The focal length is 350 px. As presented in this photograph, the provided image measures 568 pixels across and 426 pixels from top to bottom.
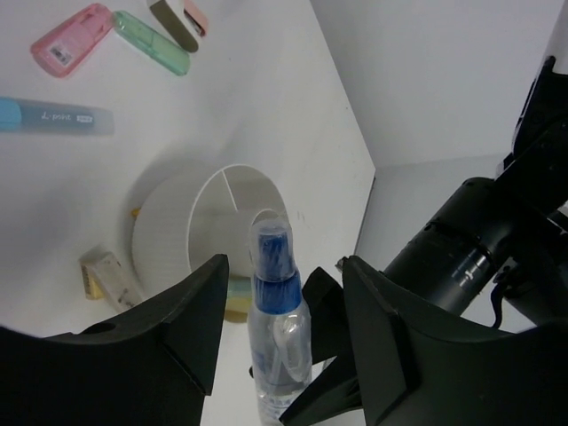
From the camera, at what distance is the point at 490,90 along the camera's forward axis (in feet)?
2.520

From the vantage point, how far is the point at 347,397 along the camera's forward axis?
0.191 meters

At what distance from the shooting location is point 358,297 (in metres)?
0.117

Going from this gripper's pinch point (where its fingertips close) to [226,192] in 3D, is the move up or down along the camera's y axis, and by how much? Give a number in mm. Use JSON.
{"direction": "up", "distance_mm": 44}

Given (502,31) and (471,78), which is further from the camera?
(471,78)

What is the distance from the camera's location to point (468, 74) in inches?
29.80

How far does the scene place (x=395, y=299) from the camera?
0.098m

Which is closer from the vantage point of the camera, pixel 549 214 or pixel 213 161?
pixel 549 214

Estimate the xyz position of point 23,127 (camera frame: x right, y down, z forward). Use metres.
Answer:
(-0.196, -0.066, 0.254)

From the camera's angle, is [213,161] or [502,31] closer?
[213,161]

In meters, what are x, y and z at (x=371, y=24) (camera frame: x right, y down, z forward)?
(0.174, -0.416, 0.746)

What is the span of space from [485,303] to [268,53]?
585 mm

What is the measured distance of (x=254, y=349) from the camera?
0.176 m

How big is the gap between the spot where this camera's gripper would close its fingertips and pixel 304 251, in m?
0.448

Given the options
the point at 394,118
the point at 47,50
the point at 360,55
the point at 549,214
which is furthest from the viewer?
the point at 394,118

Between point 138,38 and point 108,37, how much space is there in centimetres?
2.8

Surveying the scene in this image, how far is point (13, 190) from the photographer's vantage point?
0.250 meters

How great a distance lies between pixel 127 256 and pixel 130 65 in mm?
184

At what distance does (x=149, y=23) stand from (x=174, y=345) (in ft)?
1.235

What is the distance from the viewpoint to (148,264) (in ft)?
0.962

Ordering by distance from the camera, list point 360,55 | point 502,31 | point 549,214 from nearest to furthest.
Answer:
point 549,214
point 502,31
point 360,55

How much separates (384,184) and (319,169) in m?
0.374

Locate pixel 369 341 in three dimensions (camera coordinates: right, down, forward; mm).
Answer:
(24, 37, 103)

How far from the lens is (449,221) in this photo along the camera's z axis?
23.7 centimetres

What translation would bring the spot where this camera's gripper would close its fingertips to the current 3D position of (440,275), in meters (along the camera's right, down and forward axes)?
(0.099, 0.016, 0.073)

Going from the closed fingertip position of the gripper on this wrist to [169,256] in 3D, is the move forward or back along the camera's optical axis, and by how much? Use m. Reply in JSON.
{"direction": "forward", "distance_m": 0.126}

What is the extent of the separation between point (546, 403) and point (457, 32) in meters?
0.834
